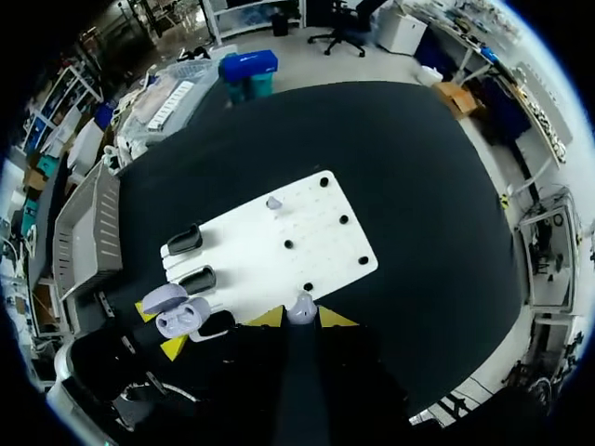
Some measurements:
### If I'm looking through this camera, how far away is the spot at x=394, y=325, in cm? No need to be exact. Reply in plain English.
The depth is 24 centimeters.

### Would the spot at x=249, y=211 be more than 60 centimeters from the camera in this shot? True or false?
false

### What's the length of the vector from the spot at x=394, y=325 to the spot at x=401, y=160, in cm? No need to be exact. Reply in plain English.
Close to 27 centimeters.

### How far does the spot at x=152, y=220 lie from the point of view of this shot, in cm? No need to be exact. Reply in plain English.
About 28 centimeters.

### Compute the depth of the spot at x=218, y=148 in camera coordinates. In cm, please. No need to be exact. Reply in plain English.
30 centimeters.

